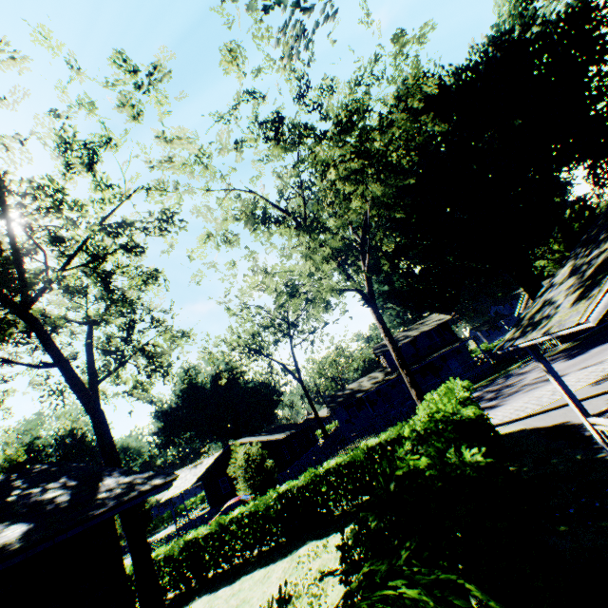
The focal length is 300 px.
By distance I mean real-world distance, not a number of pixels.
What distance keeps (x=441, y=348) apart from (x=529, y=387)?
21360mm

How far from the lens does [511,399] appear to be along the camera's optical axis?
18.9 m

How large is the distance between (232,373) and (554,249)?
61644 mm

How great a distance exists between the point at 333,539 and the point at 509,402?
13427 millimetres

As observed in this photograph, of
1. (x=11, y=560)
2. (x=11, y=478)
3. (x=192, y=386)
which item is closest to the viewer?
(x=11, y=560)

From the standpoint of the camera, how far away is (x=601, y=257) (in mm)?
6762

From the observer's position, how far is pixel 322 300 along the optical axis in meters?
21.5

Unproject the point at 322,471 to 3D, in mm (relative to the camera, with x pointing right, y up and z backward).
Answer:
(899, -8140, -14758)

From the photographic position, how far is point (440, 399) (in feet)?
29.6

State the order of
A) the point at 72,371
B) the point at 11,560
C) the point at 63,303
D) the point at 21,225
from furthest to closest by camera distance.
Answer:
1. the point at 63,303
2. the point at 72,371
3. the point at 21,225
4. the point at 11,560

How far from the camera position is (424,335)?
42875mm

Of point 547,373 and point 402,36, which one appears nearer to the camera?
point 547,373

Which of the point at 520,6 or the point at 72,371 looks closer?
the point at 72,371

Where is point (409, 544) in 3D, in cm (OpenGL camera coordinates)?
(102, -232, -293)

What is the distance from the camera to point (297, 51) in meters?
8.82

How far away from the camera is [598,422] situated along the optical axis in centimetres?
751

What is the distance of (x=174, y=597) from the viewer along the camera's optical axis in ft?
50.4

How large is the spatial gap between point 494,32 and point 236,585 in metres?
38.6

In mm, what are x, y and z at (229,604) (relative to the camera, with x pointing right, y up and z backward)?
(-2752, -11096, -11219)

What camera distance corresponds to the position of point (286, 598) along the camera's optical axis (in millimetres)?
2867

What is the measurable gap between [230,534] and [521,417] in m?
15.4

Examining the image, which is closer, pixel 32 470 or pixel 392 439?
pixel 32 470

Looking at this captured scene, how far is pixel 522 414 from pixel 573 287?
35.7 ft
